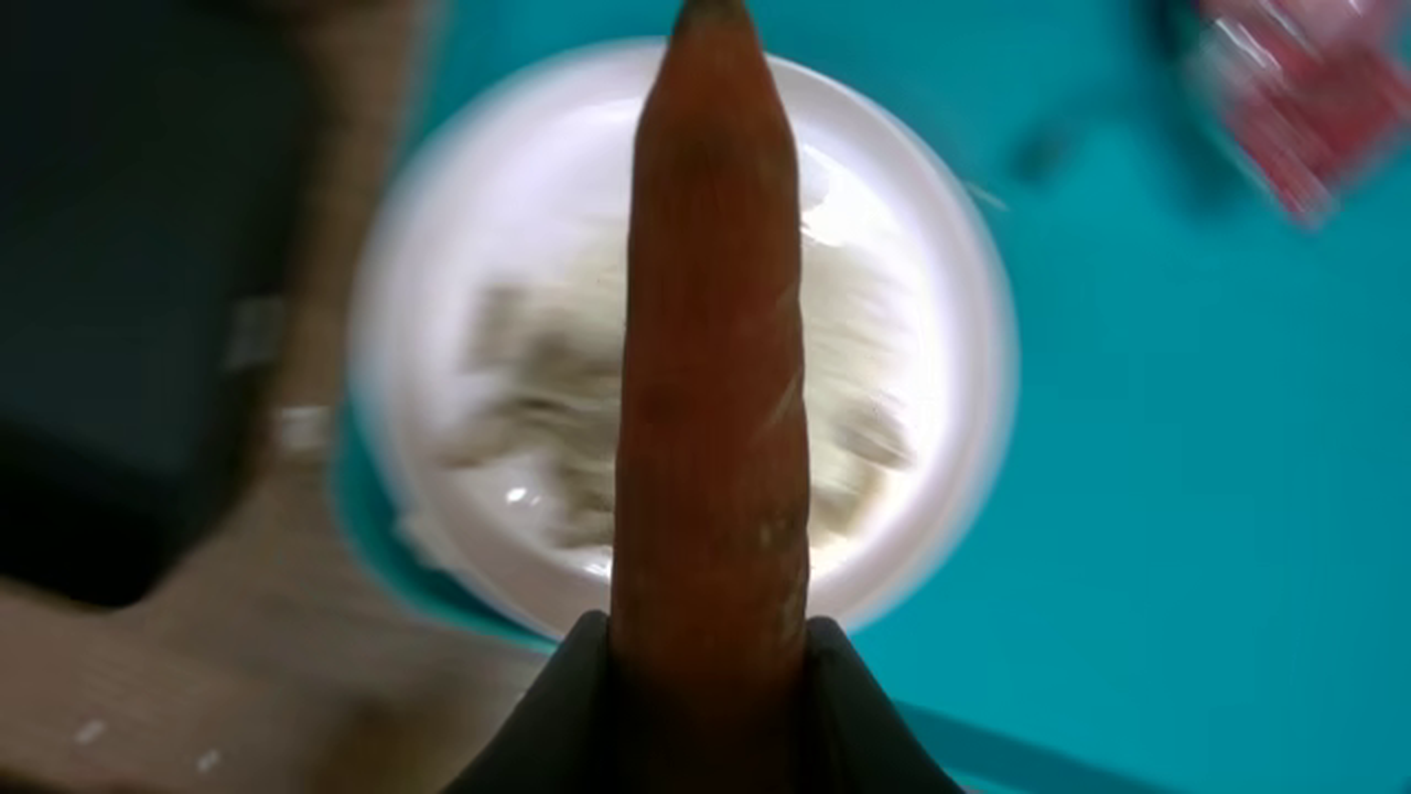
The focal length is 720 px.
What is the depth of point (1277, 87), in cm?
17.5
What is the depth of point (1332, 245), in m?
0.214
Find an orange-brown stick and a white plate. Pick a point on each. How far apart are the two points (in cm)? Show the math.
Orange-brown stick: at (713, 448), depth ≈ 7.5 cm
White plate: at (521, 173), depth ≈ 20.2 cm
Offset in the image plane ≈ 8.7 cm
Depth offset = 20.2 - 7.5 = 12.7 cm
Distance = sqrt(offset in the image plane^2 + depth offset^2) = sqrt(8.7^2 + 12.7^2) = 15.4 cm
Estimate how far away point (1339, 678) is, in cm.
25.1
